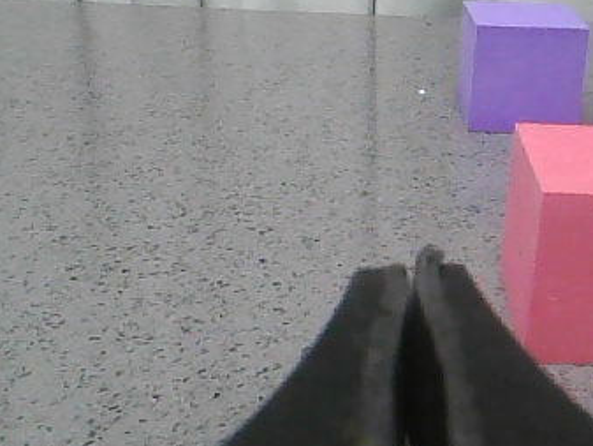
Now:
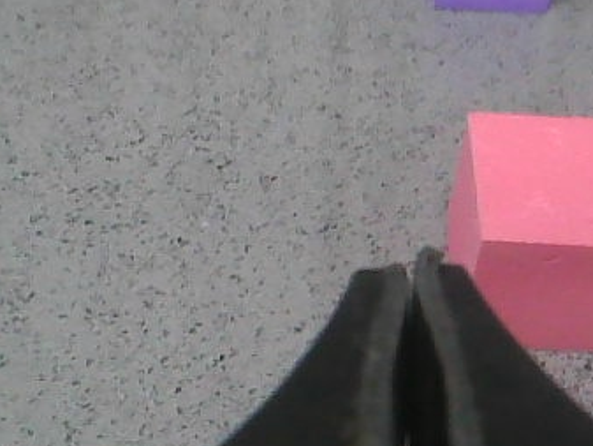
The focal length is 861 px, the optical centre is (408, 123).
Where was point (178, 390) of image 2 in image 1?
[217, 395]
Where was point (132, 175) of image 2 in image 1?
[173, 238]
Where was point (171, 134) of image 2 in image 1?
[213, 211]
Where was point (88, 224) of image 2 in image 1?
[126, 272]
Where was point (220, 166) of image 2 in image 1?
[262, 232]
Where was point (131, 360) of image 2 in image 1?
[165, 372]
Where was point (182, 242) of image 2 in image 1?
[222, 284]
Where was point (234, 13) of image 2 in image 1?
[275, 134]
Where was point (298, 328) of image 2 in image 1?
hidden
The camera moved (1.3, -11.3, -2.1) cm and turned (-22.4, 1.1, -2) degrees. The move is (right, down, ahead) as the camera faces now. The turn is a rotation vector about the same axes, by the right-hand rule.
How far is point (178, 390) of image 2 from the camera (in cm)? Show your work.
Match in image 1: (217, 395)
Lens distortion: small
Corrected for the turn = (217, 395) rotated by (22.4, -1.1, 2) degrees = (205, 43)
Disparity in y = 43 - 390 = -347 px
Pixels from centre = 43 - 123 = -80 px
Depth = (focal length * move down - pixels from centre * move ahead) / disparity = (861 * (-11.3) - (-80) * (-2.1)) / (-347) = (-9729.3 - 168) / (-347) = -9897.3 / (-347) = 28.5 cm
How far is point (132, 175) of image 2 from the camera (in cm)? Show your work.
Match in image 1: (173, 238)
Lens distortion: small
Corrected for the turn = (173, 238) rotated by (22.4, -1.1, 2) degrees = (150, -114)
Disparity in y = -114 - 175 = -289 px
Pixels from centre = -114 - 123 = -237 px
Depth = (focal length * move down - pixels from centre * move ahead) / disparity = (861 * (-11.3) - (-237) * (-2.1)) / (-289) = (-9729.3 - 497.7) / (-289) = -10227 / (-289) = 35.4 cm
